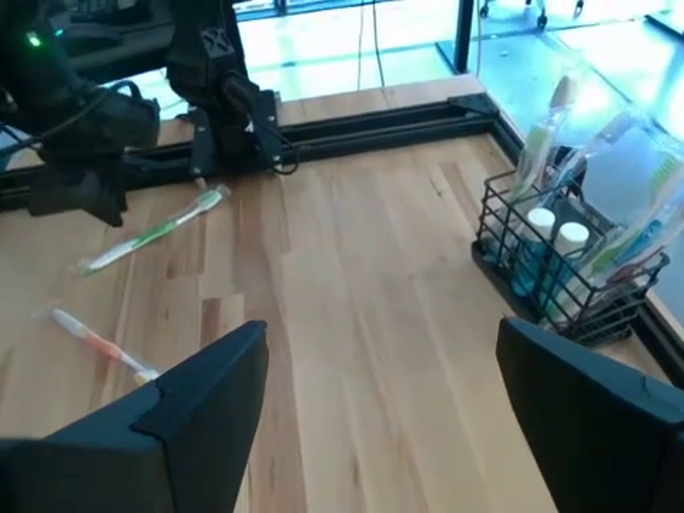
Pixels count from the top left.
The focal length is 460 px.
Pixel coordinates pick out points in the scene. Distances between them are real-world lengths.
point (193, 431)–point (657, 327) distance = 46.1 cm.
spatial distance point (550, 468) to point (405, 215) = 48.7 cm.
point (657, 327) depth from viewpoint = 40.9 cm.
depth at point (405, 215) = 56.2 cm.
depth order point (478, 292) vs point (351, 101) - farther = Point (351, 101).
